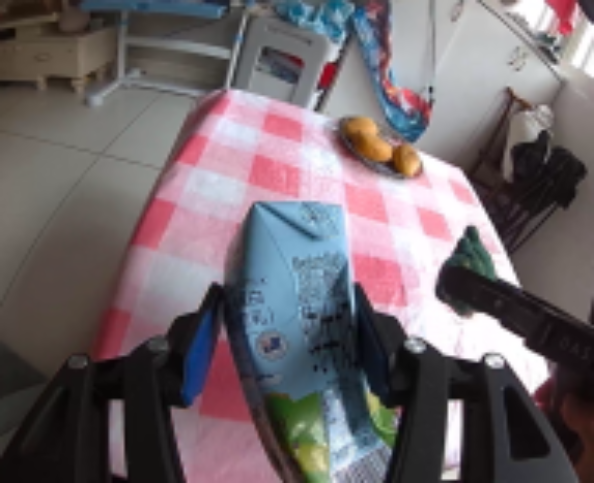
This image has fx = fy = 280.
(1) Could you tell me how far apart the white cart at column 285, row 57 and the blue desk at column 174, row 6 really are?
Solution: roughly 0.523 m
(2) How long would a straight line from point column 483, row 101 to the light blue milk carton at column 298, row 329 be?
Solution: roughly 1.546 m
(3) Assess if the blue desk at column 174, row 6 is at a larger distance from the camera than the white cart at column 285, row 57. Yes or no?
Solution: no
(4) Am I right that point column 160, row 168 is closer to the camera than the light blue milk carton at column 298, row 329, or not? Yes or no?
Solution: no
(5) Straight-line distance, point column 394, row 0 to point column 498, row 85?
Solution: roughly 0.682 m
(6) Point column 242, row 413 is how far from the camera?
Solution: roughly 0.153 m
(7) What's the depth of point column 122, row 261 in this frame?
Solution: roughly 0.185 m
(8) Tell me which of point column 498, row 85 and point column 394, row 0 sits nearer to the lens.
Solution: point column 394, row 0
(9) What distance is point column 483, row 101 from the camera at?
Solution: roughly 1.078 m
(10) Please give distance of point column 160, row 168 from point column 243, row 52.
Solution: roughly 0.625 m
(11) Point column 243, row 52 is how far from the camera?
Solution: roughly 1.000 m
